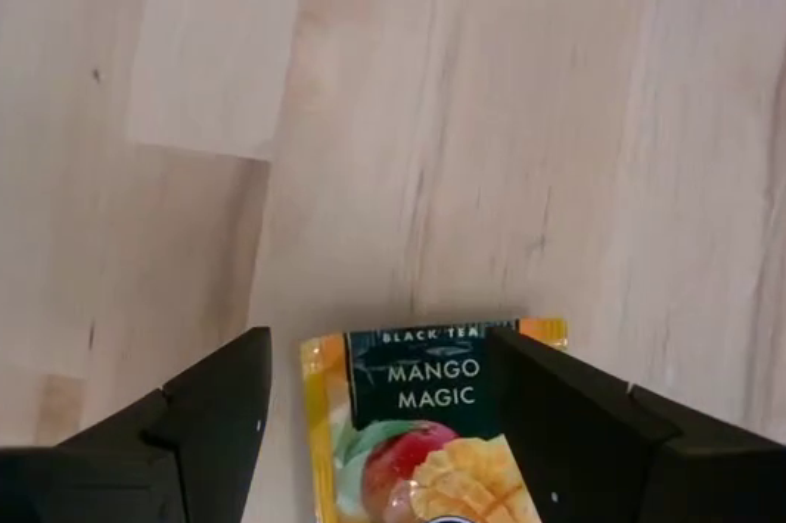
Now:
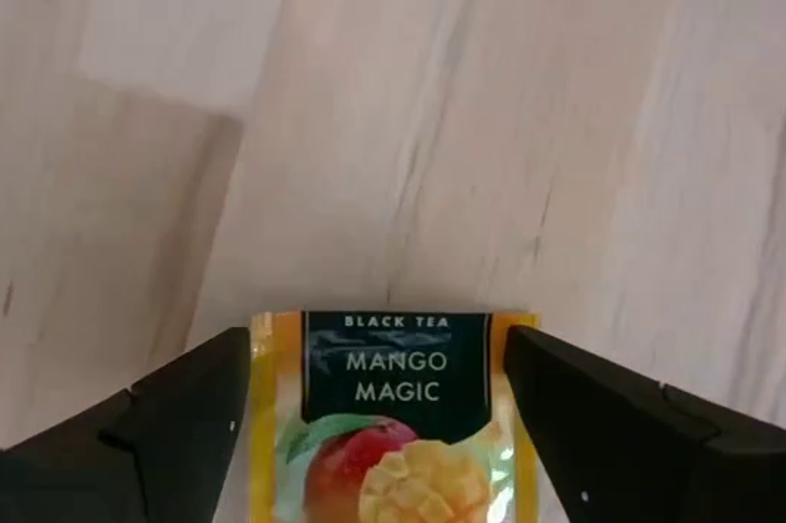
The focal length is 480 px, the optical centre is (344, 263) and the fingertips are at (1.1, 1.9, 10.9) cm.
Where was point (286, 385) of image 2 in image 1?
[337, 398]
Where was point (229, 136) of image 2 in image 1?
[259, 176]
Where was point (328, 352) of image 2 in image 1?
[370, 368]
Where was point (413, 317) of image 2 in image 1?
[445, 329]
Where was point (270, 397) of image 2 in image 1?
[323, 409]
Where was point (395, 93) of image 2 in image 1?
[398, 124]
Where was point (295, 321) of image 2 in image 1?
[339, 343]
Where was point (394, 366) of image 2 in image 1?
[431, 375]
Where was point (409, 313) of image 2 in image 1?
[440, 325]
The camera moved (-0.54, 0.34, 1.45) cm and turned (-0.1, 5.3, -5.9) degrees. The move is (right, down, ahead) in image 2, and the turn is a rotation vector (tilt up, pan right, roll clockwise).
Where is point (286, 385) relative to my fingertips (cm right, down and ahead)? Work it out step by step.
In image 1: (337, 398)
Lens distortion: small
Corrected for the turn = (337, 398) rotated by (0.1, -5.3, 5.9) degrees = (279, 394)
Disparity in y = 394 - 385 = 9 px, too small to triangulate
Depth by eye ≈ 10.3 cm
Right of the camera = (x - centre x) * depth / focal length = (286 - 344) * 10.3 / 480 = -1.2 cm
Down from the camera = (y - centre y) * depth / focal length = (385 - 263) * 10.3 / 480 = 2.6 cm
Offset = (right, down, depth) - fingertips = (-1.2, 2.6, 10.3) - (1.1, 1.9, 10.9) = (-2.3, 0.7, -0.6) cm
Between the fingers? maybe
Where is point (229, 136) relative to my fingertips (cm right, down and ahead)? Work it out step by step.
In image 1: (259, 176)
Lens distortion: small
Corrected for the turn = (259, 176) rotated by (0.1, -5.3, 5.9) degrees = (222, 163)
Disparity in y = 163 - 136 = 27 px
Pixels from centre = 163 - 263 = -100 px
Depth = (focal length * move down - pixels from centre * move ahead) / disparity = (480 * 0.34 - (-100) * 1.45) / 27 = (163.2 - (-145)) / 27 = 308.2 / 27 = 11.4 cm
Right of the camera = (x - centre x) * depth / focal length = (229 - 344) * 11.4 / 480 = -2.7 cm
Down from the camera = (y - centre y) * depth / focal length = (136 - 263) * 11.4 / 480 = -3.0 cm
Offset = (right, down, depth) - fingertips = (-2.7, -3.0, 11.4) - (1.1, 1.9, 10.9) = (-3.8, -4.9, 0.5) cm
Between the fingers? no
